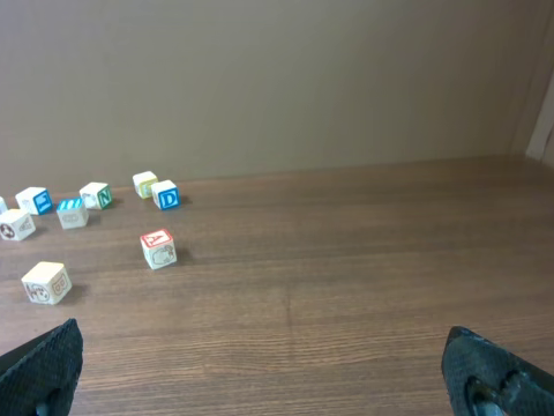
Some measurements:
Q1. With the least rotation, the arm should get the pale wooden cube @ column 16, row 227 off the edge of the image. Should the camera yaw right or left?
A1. right

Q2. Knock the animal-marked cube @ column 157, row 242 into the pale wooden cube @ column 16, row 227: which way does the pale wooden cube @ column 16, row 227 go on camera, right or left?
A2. left

